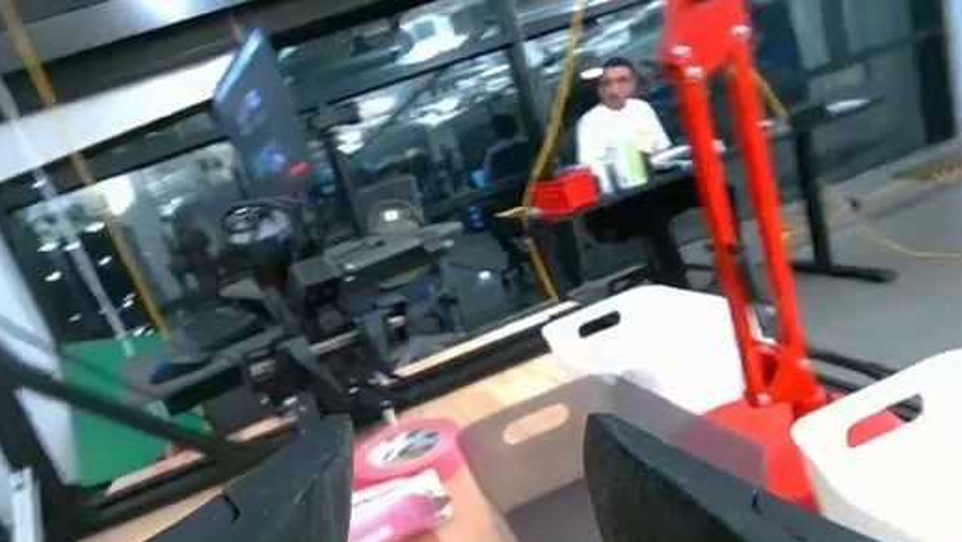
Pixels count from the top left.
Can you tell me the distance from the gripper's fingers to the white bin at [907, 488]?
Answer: ~369 mm
